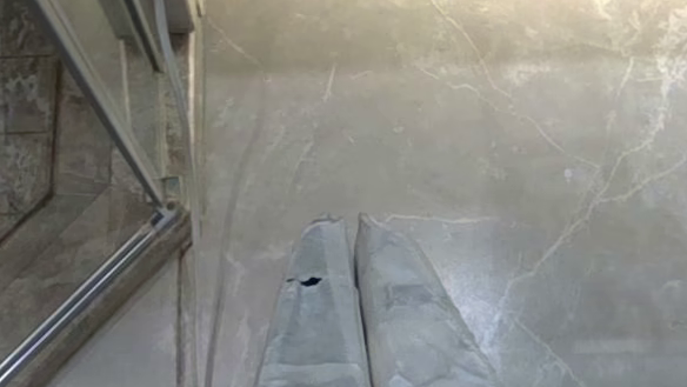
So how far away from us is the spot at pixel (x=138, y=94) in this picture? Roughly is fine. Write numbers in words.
Sixty-nine centimetres

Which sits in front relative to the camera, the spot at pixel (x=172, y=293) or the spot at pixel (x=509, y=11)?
The spot at pixel (x=172, y=293)

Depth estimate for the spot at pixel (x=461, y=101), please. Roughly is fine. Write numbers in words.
Seventy-five centimetres

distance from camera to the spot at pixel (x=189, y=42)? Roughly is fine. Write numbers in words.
Seventy-three centimetres

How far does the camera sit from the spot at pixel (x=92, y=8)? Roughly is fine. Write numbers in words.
Fifty-one centimetres

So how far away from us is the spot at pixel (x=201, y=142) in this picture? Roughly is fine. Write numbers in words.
Seventy-two centimetres

